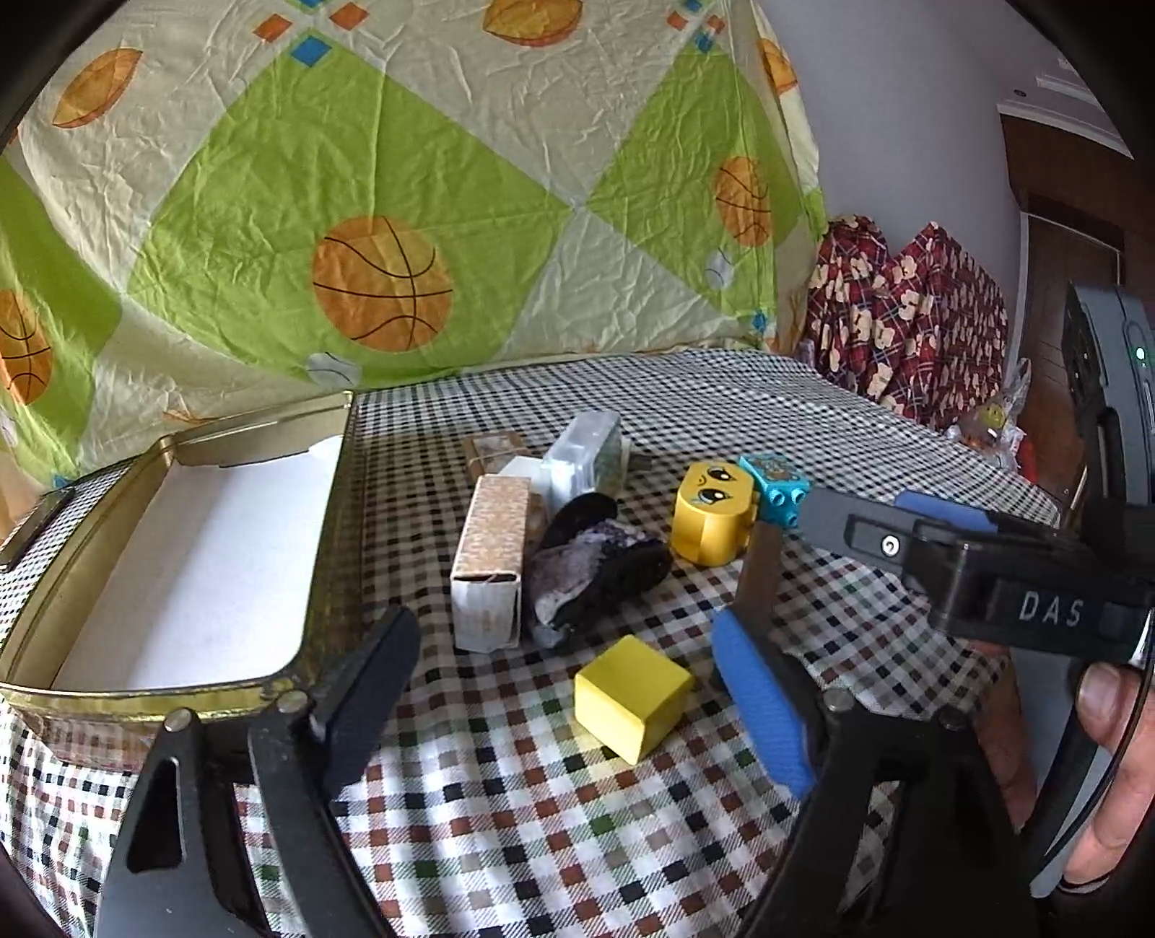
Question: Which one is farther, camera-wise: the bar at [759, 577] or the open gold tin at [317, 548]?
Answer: bar

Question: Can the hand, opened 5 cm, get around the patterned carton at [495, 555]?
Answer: yes

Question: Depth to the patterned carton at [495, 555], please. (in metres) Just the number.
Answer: 0.158

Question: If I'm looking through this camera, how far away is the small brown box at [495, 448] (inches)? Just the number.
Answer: 11.9

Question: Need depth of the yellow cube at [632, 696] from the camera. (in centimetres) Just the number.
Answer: 11.9

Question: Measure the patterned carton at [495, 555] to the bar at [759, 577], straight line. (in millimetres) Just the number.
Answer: 108

